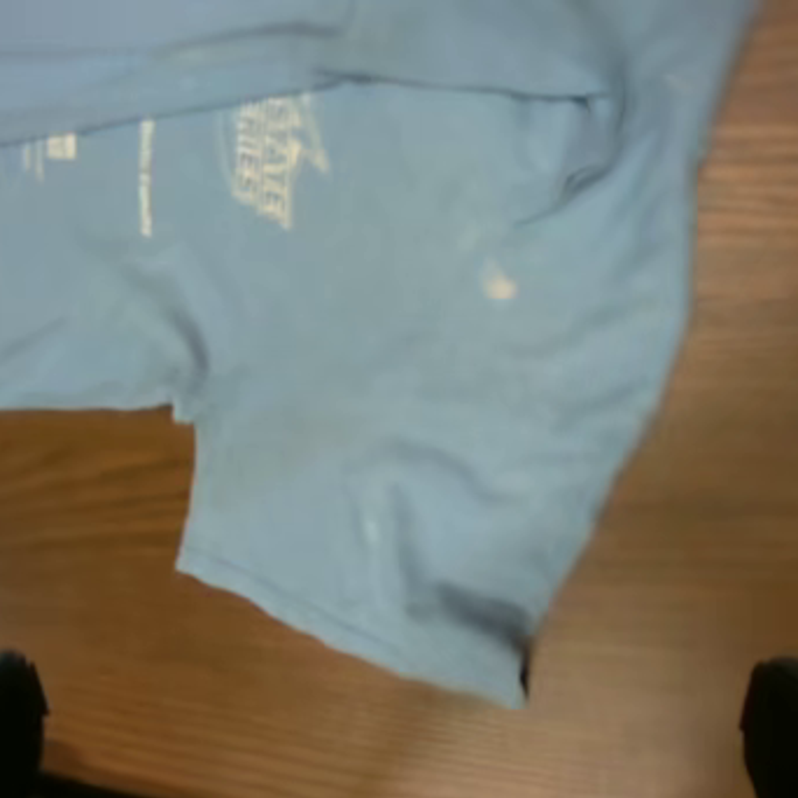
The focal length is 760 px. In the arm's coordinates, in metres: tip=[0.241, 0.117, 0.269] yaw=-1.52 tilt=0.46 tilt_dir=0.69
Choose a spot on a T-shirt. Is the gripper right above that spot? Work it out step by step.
T-shirt: pixel (302, 220)
Spot straight below the gripper: (562, 458)
Offset right in the picture ≈ -0.132 m
Offset up in the picture ≈ 0.118 m
Picture right, in the arm's axes = (cos(yaw), sin(yaw)) = (cos(-1.52), sin(-1.52)) = (0.051, -0.999)
Picture up, in the arm's axes = (-sin(yaw), cos(yaw)) = (0.999, 0.051)
Move = offset right × picture right + offset up × picture up = -0.132 × (0.051, -0.999) + 0.118 × (0.999, 0.051) = (0.111, 0.138) m
New position = tip + move = (0.241, 0.117) + (0.111, 0.138) = (0.352, 0.255) m
Length of the move = √(0.111² + 0.138²) = 0.177 m
Lined up (within 0.02 m)? 0.177 ≥ 0.02, so no
